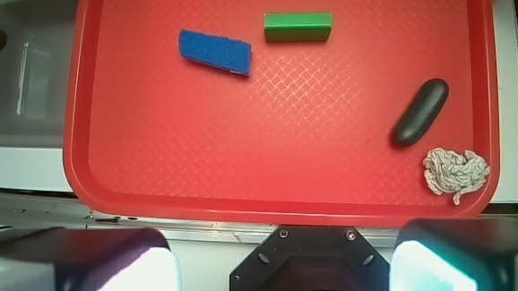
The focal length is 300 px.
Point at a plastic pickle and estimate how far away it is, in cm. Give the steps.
Location: (420, 112)
Endpoints: (399, 145), (443, 80)
Span in pixels = sqrt((443 - 399)^2 + (145 - 80)^2) = 78 px
Actual span ≈ 7.1 cm
Depth = focal length * actual span / span in pixels = 300 * 7.1 / 78 = 27.3 cm
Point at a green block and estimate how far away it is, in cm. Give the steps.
Location: (297, 27)
Endpoints: (264, 26), (332, 26)
Span in pixels = 332 - 264 = 68 px
Actual span ≈ 6.1 cm
Depth = focal length * actual span / span in pixels = 300 * 6.1 / 68 = 26.9 cm
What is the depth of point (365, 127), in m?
0.28
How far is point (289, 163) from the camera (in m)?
0.28
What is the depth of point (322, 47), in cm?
28.7
